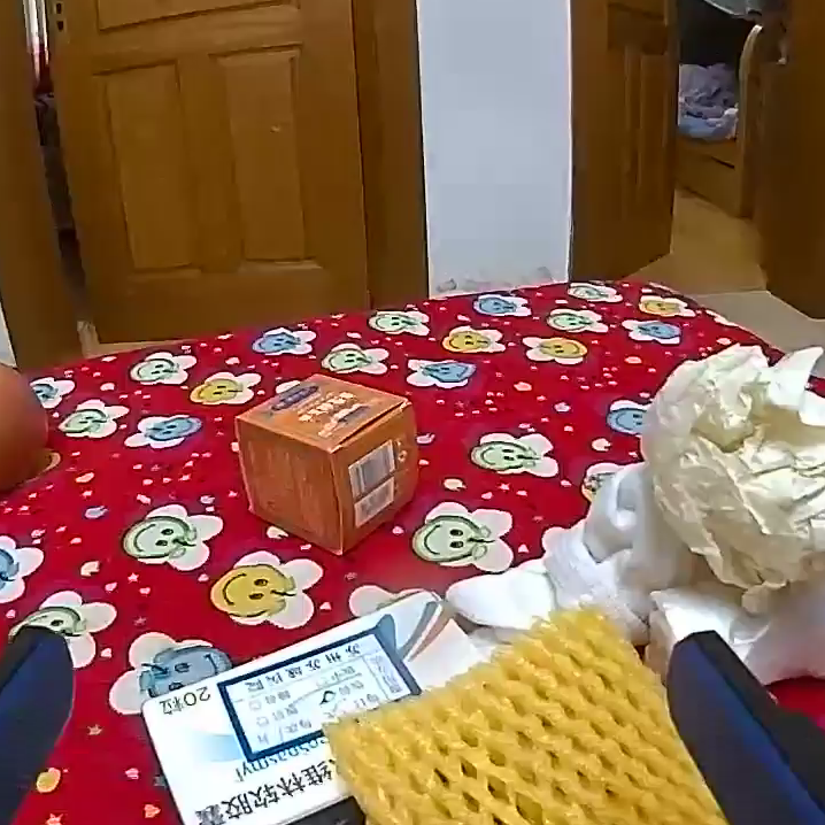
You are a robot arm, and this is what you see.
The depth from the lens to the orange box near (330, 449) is 0.229 meters.
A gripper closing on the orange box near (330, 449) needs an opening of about 0.067 meters.
